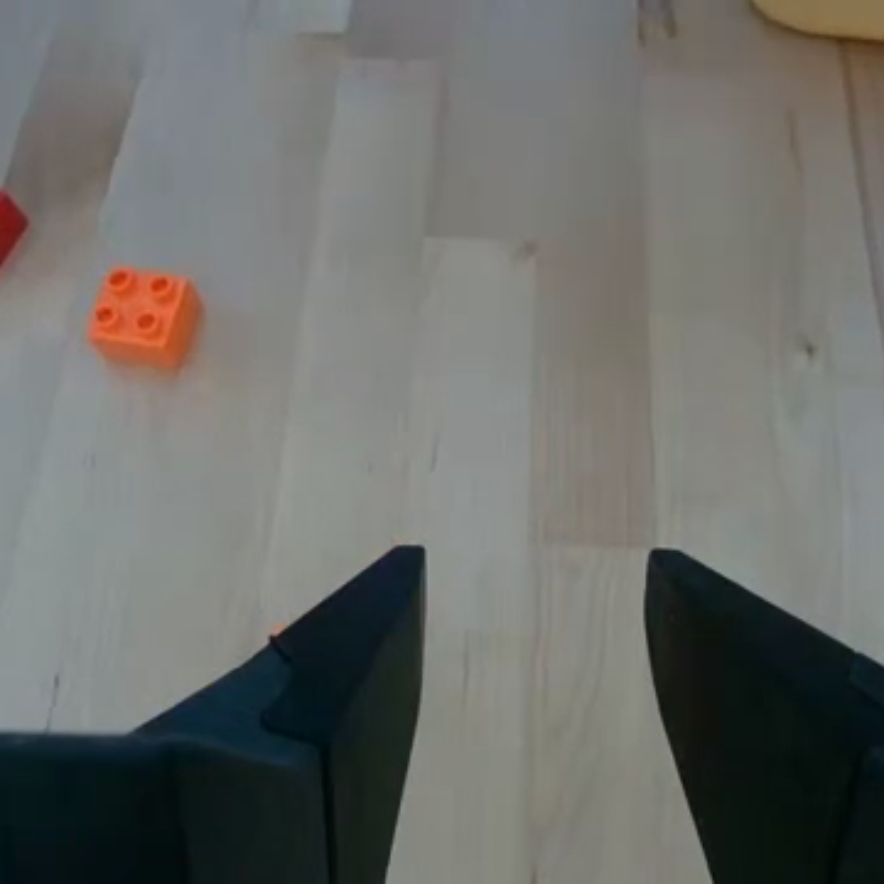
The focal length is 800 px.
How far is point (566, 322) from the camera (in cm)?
32.2
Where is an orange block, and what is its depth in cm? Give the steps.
Pixel: (146, 310)
Opposite edges: (137, 363), (152, 273)
Apparent span = sqrt((152 - 137)^2 + (363 - 273)^2) = 91 px
True span: about 3.5 cm
Depth = focal length * true span / apparent span = 800 * 3.5 / 91 = 30.8 cm
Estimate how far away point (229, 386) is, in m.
0.31
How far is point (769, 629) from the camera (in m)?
0.08
